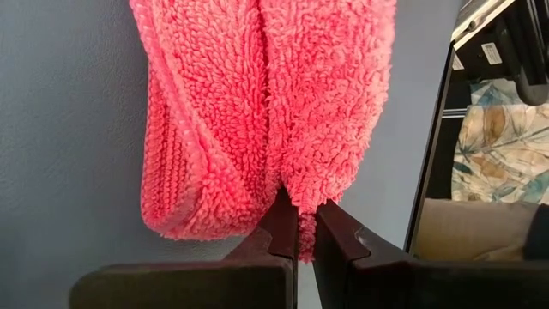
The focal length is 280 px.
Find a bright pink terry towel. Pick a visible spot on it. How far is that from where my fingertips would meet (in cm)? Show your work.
Where the fingertips would meet: pixel (302, 205), depth ≈ 11.0 cm
Bright pink terry towel: pixel (269, 67), depth ≈ 9.4 cm
Ahead = object depth - fingertip depth = 9.4 - 11.0 = -1.6 cm
Right of the fingertips ≈ -1.3 cm
Down from the fingertips ≈ -5.0 cm
Total distance = √(ahead² + right² + down²) = √((-1.6)² + (-1.3)² + (-5.0)²) = 5.4 cm
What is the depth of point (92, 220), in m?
0.078
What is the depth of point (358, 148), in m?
0.092
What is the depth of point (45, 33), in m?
0.068
